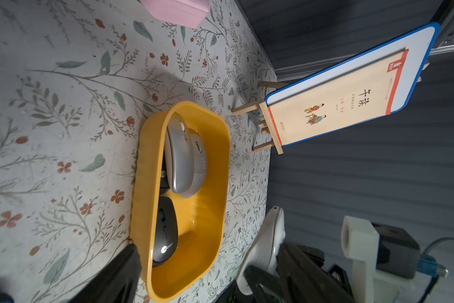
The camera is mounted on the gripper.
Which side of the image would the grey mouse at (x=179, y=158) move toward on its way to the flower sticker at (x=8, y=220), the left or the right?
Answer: left
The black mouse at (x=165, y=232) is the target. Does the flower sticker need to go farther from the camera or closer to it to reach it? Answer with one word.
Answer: farther
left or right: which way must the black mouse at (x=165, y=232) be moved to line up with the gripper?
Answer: right
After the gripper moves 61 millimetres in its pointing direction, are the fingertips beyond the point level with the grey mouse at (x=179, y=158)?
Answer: no
